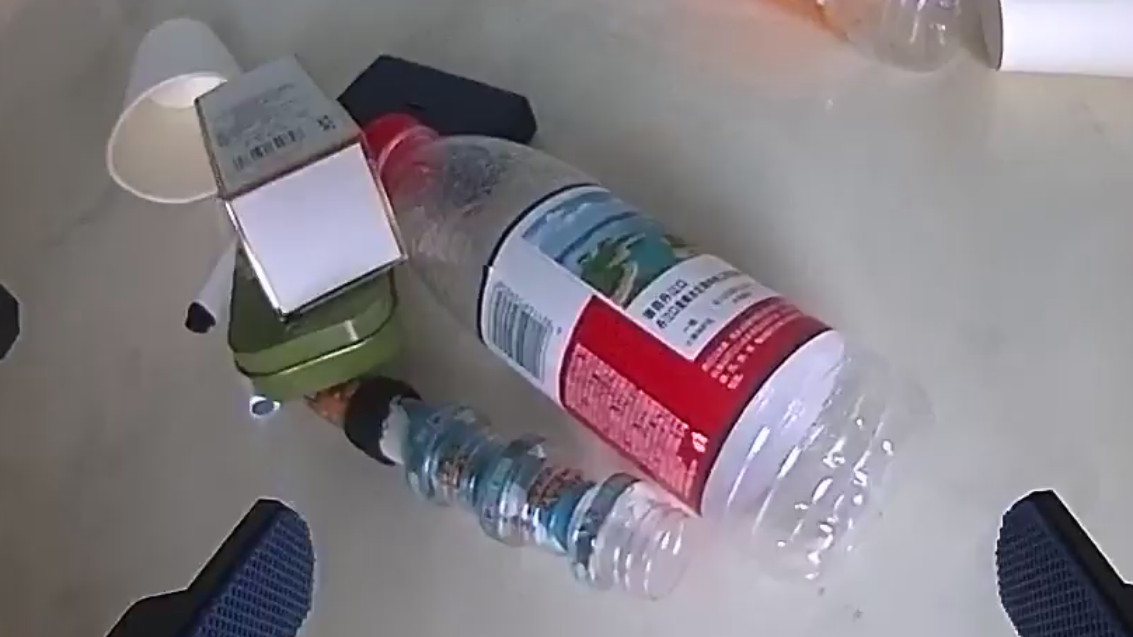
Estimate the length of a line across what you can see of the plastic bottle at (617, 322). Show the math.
Actual span ≈ 5.5 cm
Endpoints: (564, 407), (673, 236)
Apparent span = √((673 - 564)² + (407 - 236)²) = 203 px
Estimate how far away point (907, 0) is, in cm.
31.6
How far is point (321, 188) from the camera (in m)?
0.243
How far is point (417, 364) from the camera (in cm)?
30.0
